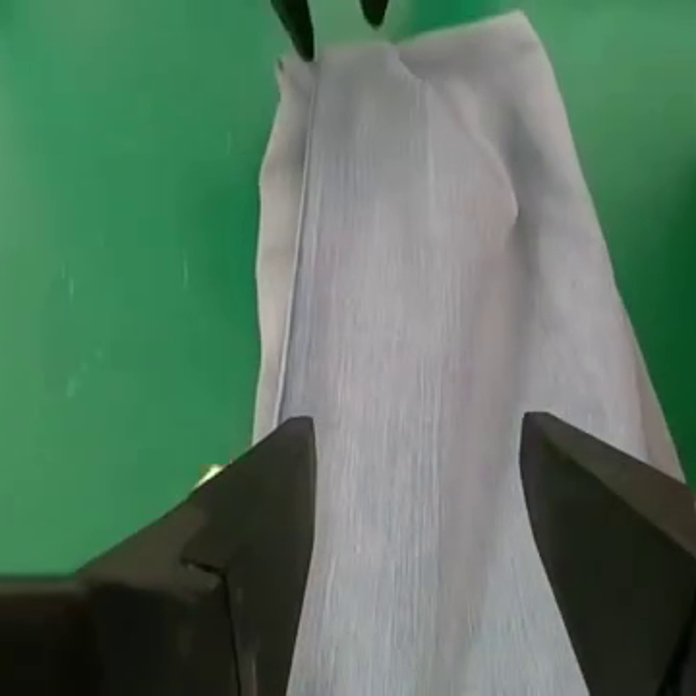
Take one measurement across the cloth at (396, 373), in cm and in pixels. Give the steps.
True span ~ 16.8 cm
Opposite edges: (260, 392), (634, 342)
Apparent span = sqrt((634 - 260)**2 + (392 - 342)**2) = 377 px
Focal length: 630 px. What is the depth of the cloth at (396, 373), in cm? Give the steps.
Distance = focal length * true span / apparent span = 630 * 16.8 / 377 = 28.1 cm
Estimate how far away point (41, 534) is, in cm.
24.8
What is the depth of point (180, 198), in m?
0.319
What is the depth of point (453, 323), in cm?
27.7
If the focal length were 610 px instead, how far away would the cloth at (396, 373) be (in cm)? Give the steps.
Distance = focal length * true span / apparent span = 610 * 16.8 / 377 = 27.2 cm
